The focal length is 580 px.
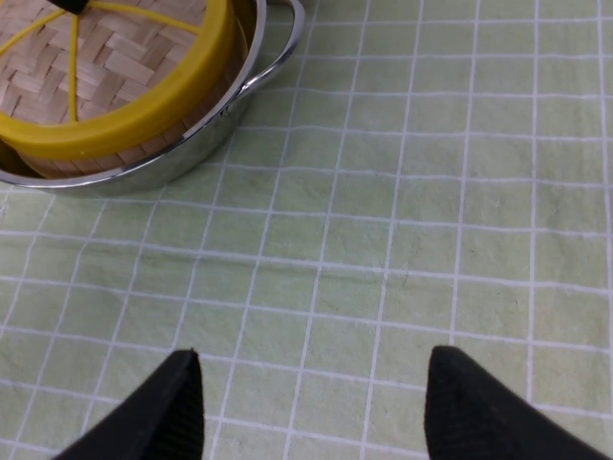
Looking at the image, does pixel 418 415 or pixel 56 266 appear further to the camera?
pixel 56 266

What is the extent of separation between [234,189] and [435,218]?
162 mm

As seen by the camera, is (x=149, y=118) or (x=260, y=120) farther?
(x=260, y=120)

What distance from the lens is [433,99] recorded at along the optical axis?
0.481 metres

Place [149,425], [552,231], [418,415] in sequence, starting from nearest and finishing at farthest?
[149,425]
[418,415]
[552,231]

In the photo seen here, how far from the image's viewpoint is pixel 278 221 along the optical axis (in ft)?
1.486

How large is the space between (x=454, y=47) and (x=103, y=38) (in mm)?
287

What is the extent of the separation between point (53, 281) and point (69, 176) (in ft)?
0.282

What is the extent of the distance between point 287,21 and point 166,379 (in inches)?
19.75

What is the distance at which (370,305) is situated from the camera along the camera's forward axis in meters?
0.409

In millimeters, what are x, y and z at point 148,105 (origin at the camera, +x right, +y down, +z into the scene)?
(-113, -89, 413)

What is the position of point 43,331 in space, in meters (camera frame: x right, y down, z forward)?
(-0.203, 0.078, 0.444)

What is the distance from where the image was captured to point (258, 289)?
0.429 metres

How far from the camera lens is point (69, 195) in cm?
46.5

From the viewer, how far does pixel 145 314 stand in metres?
0.436

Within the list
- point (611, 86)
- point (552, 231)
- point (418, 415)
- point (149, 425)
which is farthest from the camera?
point (611, 86)

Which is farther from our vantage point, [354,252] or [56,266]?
[56,266]

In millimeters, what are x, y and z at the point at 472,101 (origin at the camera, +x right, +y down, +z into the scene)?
(134, -103, 473)

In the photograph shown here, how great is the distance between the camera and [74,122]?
0.417m

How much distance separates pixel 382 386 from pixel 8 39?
0.387 meters

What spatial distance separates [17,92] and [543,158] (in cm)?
39.6

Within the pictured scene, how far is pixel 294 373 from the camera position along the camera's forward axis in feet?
1.299

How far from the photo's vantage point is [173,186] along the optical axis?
484mm
